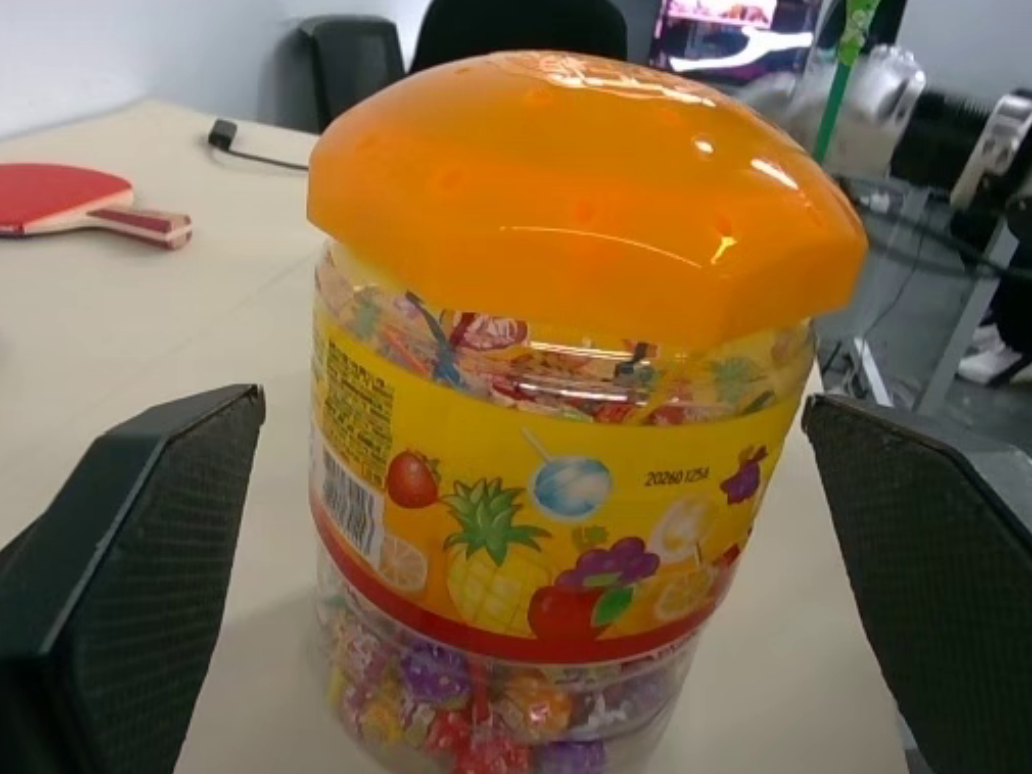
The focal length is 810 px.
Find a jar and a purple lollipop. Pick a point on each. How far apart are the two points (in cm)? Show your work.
Jar: pixel (579, 264), depth ≈ 15.2 cm
Purple lollipop: pixel (434, 668), depth ≈ 21.5 cm
Difference across the image ≈ 10.6 cm
Depth difference = 21.5 - 15.2 = 6.3 cm
Straight-line distance = √(difference across the image² + depth difference²) = √(10.6² + 6.3²) = 12.3 cm
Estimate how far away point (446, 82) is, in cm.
19.3
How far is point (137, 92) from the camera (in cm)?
87.5
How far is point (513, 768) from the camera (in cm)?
23.3
